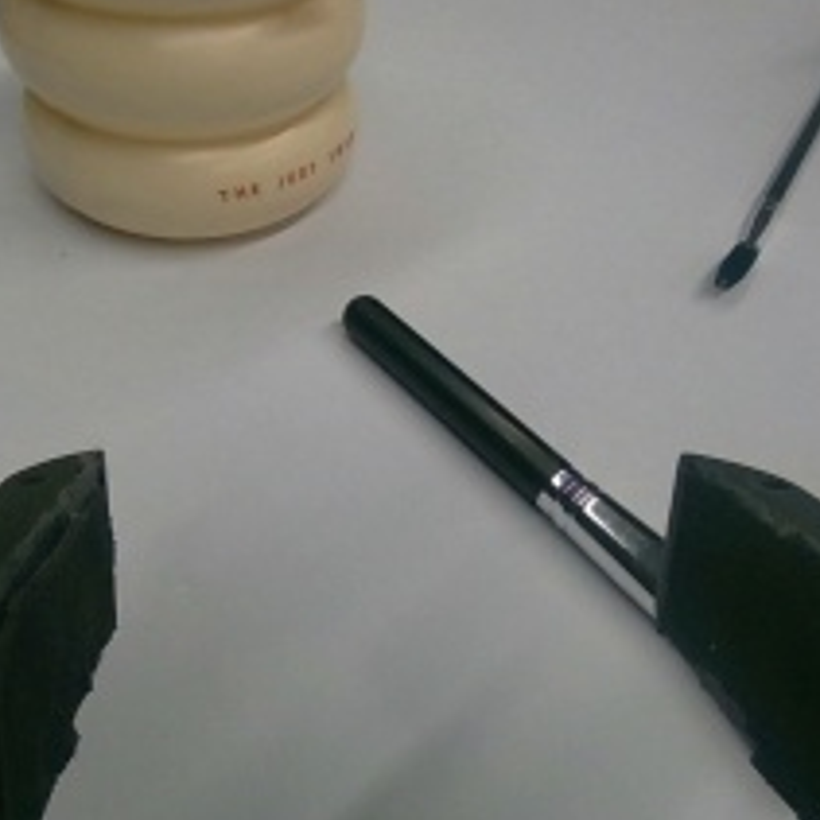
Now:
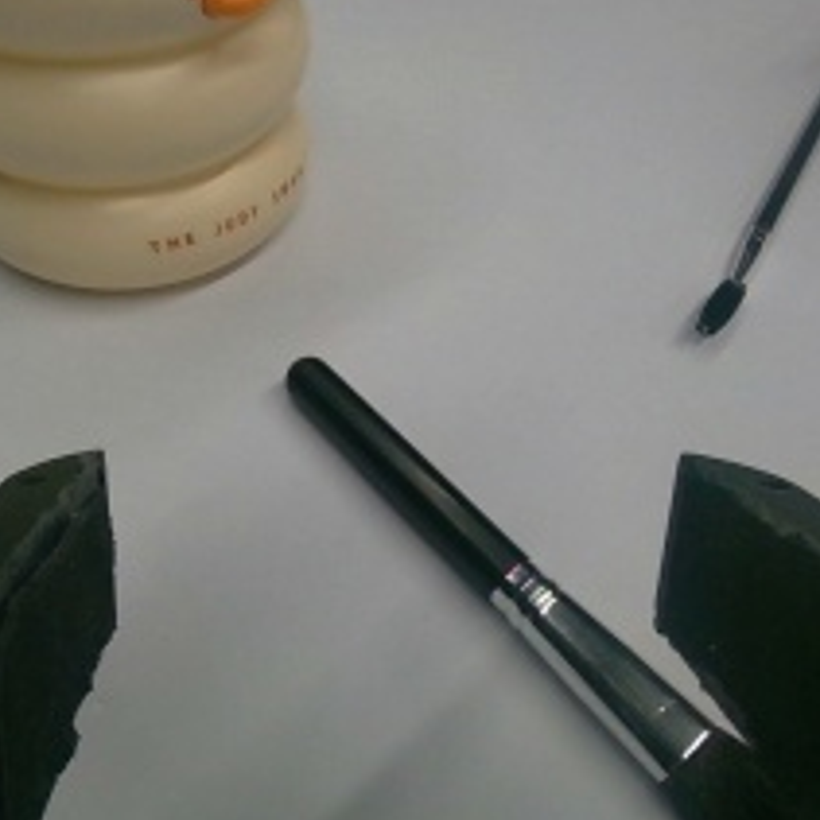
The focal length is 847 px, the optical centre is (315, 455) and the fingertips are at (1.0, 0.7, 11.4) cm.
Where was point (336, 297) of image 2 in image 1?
[386, 250]
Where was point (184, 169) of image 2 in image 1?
[250, 124]
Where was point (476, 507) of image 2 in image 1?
[518, 420]
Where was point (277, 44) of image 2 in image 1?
[342, 14]
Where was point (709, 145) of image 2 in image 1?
[722, 128]
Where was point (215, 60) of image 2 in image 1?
[288, 22]
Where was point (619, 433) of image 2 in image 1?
[647, 371]
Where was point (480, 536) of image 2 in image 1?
[525, 445]
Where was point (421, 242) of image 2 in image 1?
[462, 206]
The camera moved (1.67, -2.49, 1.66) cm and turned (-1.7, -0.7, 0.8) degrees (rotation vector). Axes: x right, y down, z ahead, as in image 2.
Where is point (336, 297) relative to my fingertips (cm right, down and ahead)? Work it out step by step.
In image 1: (386, 250)
Lens distortion: small
Without the rotation = (386, 250) rotated by (1.7, 0.7, -0.8) degrees = (394, 222)
Parallax in y = 222 - 297 = -75 px
Pixels from centre = 222 - 455 = -233 px
Depth = (focal length × move down - pixels from centre × move ahead) / parallax = (847 × (-2.49) - (-233) × 1.66) / (-75) = (-2109.03 - (-386.78)) / (-75) = -1722.25 / (-75) = 23.0 cm
Right of the camera = (x - centre x) × depth / focal length = (336 - 315) × 23.0 / 847 = 0.6 cm
Down from the camera = (y - centre y) × depth / focal length = (297 - 455) × 23.0 / 847 = -4.3 cm
From the fingertips = (right, down, depth) - fingertips = (0.6, -4.3, 23.0) - (1.0, 0.7, 11.4) = (-0.4, -5.0, 11.6) cm
Would closing now pinch that exact spot? no
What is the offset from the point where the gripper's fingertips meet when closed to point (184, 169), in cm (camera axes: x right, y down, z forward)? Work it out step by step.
In image 1: (250, 124)
Lens distortion: small
Without the rotation = (250, 124) rotated by (1.7, 0.7, -0.8) degrees = (255, 96)
Parallax in y = 96 - 169 = -73 px
Pixels from centre = 96 - 455 = -359 px
Depth = (focal length × move down - pixels from centre × move ahead) / parallax = (847 × (-2.49) - (-359) × 1.66) / (-73) = (-2109.03 - (-595.94)) / (-73) = -1513.09 / (-73) = 20.7 cm
Right of the camera = (x - centre x) × depth / focal length = (184 - 315) × 20.7 / 847 = -3.2 cm
Down from the camera = (y - centre y) × depth / focal length = (169 - 455) × 20.7 / 847 = -7.0 cm
From the fingertips = (right, down, depth) - fingertips = (-3.2, -7.0, 20.7) - (1.0, 0.7, 11.4) = (-4.2, -7.7, 9.3) cm
Would closing now pinch that exact spot? no
